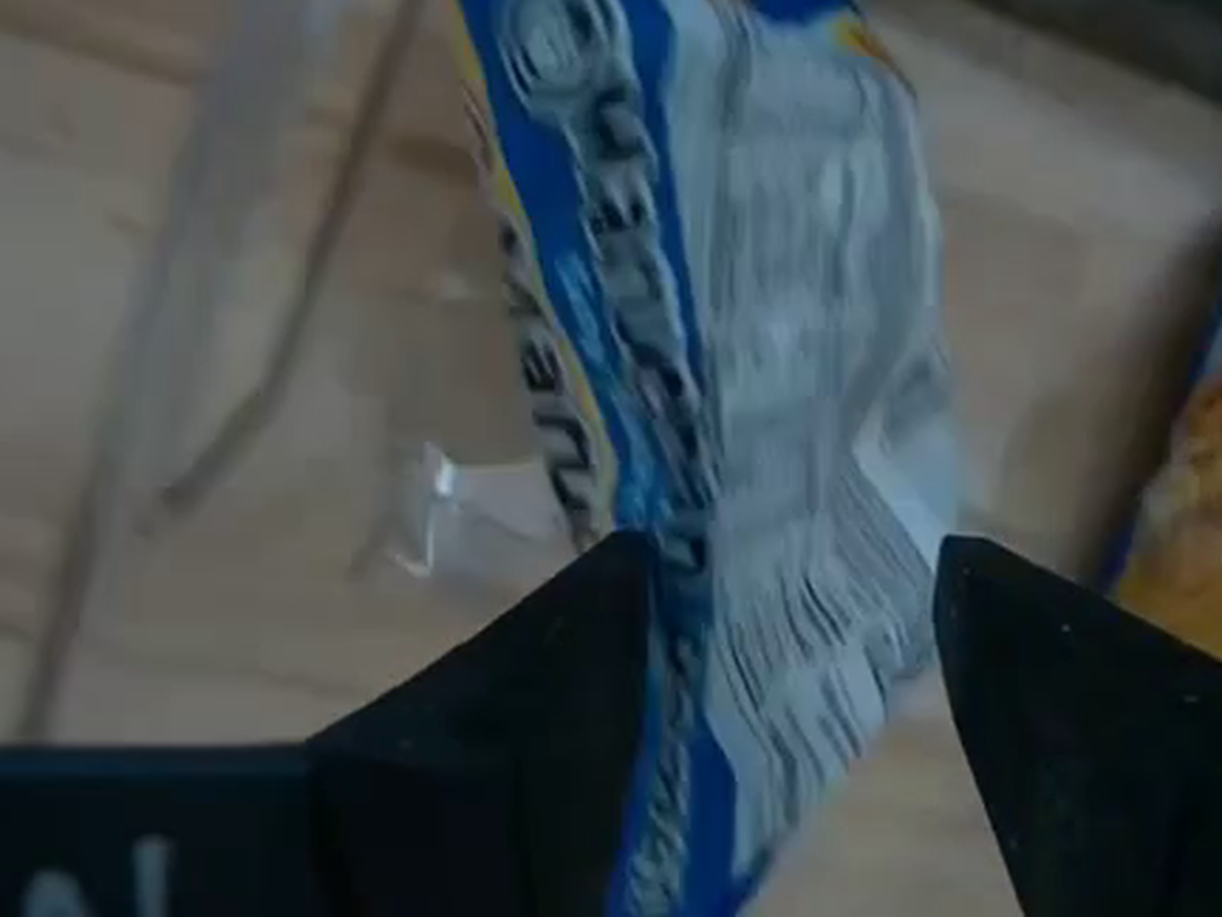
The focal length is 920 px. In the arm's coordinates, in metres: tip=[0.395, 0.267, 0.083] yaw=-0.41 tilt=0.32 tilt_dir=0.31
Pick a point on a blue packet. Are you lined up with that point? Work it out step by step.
Blue packet: at (714, 383)
Spot straight below the gripper: (772, 548)
Gap right in the image ~ -0.009 m
Gap up in the image ~ 0.022 m
Image right, in the arm's axes = (cos(yaw), sin(yaw)) = (cos(-0.41), sin(-0.41)) = (0.917, -0.399)
Image up, in the arm's axes = (-sin(yaw), cos(yaw)) = (0.399, 0.917)
Move = gap right * image right + gap up * image up = -0.009 * (0.917, -0.399) + 0.022 * (0.399, 0.917) = (0.001, 0.024) m
Goal = tip + move = (0.395, 0.267) + (0.001, 0.024) = (0.396, 0.291) m
Length of the move = sqrt(0.001**2 + 0.024**2) = 0.024 m
Lined up (within 0.02 m)? 0.024 >= 0.02, so no
